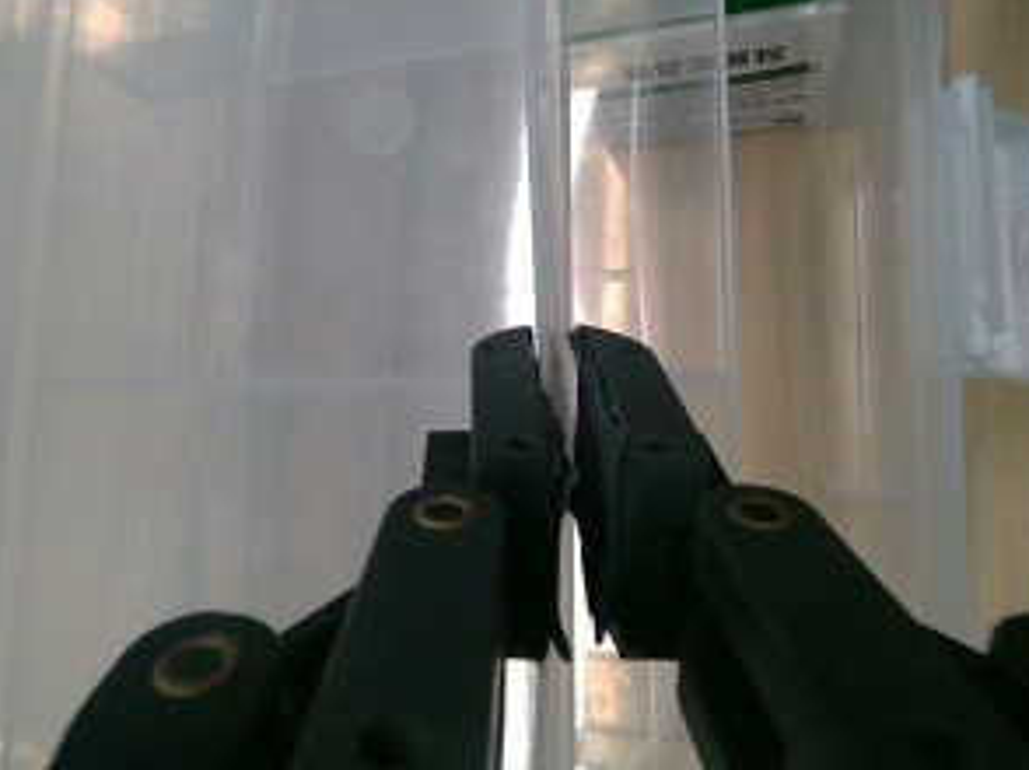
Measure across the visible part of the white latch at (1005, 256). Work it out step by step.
Physical span ≈ 6.7 cm
Endpoints: (995, 111), (1015, 376)
Span in pixels = √((1015 - 995)² + (376 - 111)²) = 266 px
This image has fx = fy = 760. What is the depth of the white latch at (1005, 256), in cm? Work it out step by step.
Distance = focal length × physical span / span in pixels = 760 × 6.7 / 266 = 19.1 cm
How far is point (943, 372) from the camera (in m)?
0.161
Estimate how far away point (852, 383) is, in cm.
25.2
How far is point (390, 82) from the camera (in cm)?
20.3
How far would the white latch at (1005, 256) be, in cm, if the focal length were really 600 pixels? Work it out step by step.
Distance = focal length × physical span / span in pixels = 600 × 6.7 / 266 = 15.1 cm
